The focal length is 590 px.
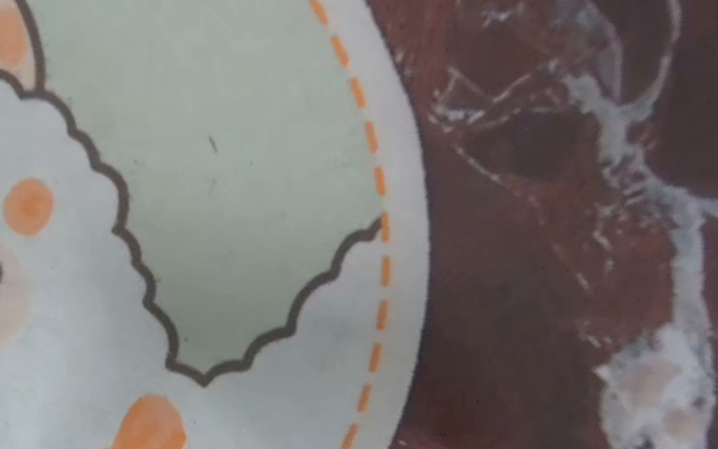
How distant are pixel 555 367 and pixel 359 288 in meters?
0.041

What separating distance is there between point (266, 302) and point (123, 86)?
48 millimetres

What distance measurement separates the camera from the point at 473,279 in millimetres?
123

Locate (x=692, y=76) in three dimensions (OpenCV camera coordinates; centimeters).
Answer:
(5.6, -2.4, 12.8)

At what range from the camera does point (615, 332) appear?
12.8cm

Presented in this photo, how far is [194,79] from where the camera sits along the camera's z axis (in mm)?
111

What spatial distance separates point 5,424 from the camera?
0.107m

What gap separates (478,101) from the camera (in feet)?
0.400

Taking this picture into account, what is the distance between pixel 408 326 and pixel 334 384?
0.018 m

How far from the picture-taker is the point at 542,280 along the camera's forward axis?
0.125 m

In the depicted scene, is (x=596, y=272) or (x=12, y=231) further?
(x=596, y=272)

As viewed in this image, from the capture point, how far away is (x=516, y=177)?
124 millimetres

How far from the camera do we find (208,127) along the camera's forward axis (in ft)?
0.367

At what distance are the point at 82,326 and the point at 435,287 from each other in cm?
7.0

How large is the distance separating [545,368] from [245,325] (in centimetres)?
5.8

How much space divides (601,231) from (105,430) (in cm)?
10.3

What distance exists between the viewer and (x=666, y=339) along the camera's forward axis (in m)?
0.129

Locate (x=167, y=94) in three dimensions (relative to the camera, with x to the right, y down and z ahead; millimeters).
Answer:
(-37, -23, 110)

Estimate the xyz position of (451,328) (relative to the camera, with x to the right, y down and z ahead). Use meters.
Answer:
(0.016, 0.020, 0.123)

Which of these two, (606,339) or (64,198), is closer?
(64,198)
